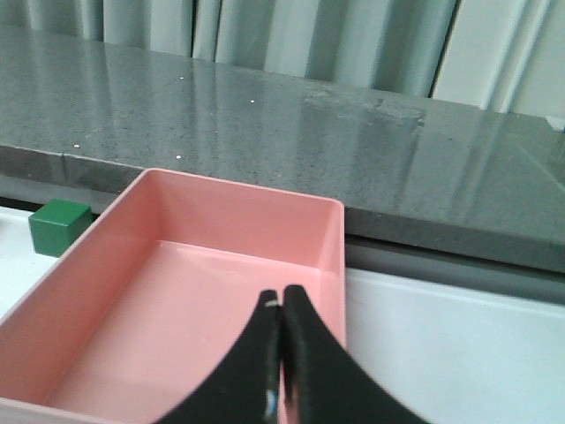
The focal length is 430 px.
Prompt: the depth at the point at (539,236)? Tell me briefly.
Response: Roughly 537 millimeters.

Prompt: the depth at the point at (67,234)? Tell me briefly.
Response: Roughly 500 millimeters.

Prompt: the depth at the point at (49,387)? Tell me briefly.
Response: Roughly 360 millimeters.

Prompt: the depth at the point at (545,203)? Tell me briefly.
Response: Roughly 627 millimeters.

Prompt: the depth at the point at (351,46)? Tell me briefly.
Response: Roughly 1091 millimeters.

